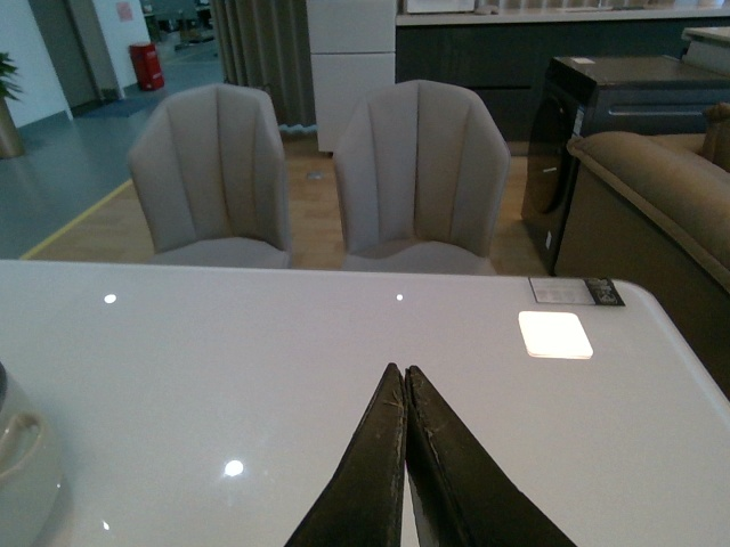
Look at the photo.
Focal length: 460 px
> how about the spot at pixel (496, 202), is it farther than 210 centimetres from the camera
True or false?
False.
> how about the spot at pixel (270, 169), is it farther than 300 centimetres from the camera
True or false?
False.
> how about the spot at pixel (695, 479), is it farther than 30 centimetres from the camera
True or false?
True.
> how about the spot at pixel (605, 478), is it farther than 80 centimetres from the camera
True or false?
False.
